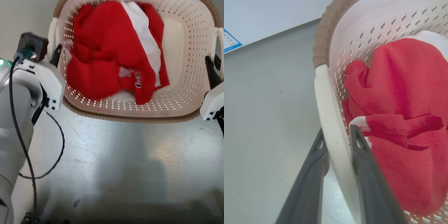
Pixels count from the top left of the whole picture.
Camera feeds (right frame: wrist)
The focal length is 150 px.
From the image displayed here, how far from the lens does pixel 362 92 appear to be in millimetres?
139

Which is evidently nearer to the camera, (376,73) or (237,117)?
(376,73)

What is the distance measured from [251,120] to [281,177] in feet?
0.311

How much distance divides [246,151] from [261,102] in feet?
0.246

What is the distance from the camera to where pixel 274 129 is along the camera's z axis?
0.228 m

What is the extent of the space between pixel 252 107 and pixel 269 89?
0.038m

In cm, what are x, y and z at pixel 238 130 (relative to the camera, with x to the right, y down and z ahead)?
(-14.7, 2.8, 22.9)

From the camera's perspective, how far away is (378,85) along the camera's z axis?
135 mm

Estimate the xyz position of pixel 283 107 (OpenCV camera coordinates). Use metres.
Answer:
(-0.077, -0.007, 0.226)

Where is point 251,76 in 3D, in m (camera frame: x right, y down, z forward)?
(-0.129, -0.054, 0.230)

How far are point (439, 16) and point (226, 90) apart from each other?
0.991 ft

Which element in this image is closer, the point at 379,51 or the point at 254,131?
the point at 379,51

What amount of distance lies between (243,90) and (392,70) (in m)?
0.214

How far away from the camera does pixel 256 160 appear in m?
0.225

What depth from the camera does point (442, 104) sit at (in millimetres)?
138

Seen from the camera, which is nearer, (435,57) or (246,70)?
(435,57)

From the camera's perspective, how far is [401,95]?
135 mm

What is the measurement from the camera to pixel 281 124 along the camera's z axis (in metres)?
0.226

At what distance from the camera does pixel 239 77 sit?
0.754 ft

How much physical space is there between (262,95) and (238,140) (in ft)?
0.249

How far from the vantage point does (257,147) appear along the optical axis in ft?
0.747
